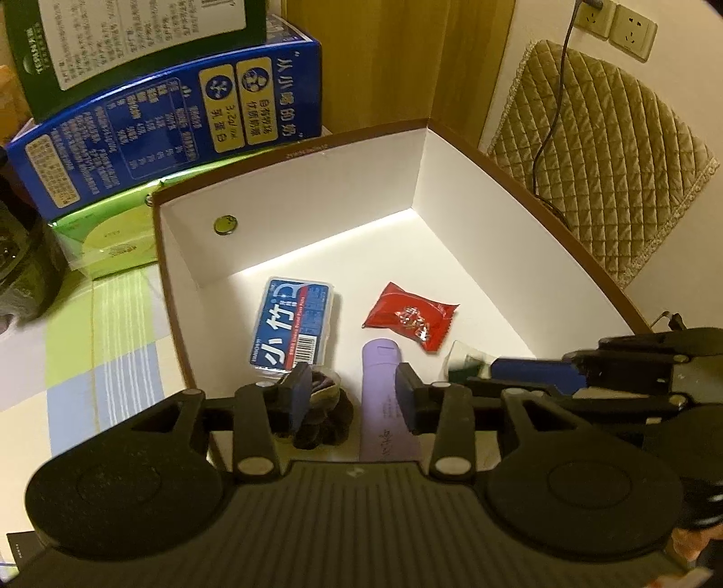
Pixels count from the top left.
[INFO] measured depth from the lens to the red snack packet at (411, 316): 26.2 centimeters.
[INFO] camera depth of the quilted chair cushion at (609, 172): 45.0 centimeters.
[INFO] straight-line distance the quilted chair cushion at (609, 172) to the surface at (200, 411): 66.6 centimeters.
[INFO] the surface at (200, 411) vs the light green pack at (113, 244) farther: The light green pack at (113, 244).
